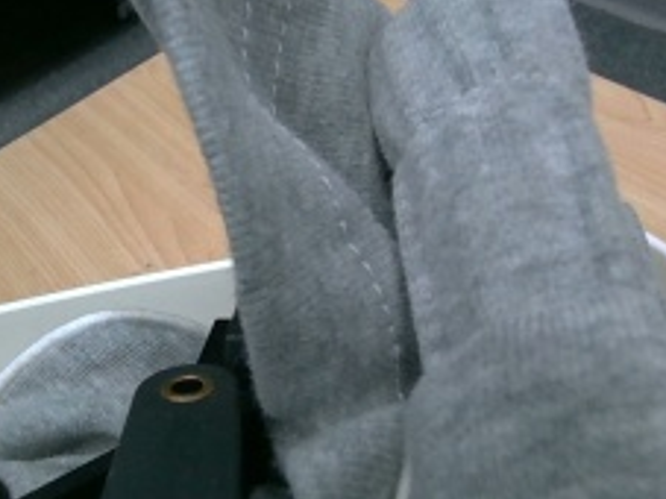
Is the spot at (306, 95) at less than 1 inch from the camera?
No
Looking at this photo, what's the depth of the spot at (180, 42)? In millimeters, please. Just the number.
68
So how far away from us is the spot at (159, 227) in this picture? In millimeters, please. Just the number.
340
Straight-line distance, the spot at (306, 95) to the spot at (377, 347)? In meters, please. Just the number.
0.033
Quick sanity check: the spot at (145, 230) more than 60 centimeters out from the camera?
No
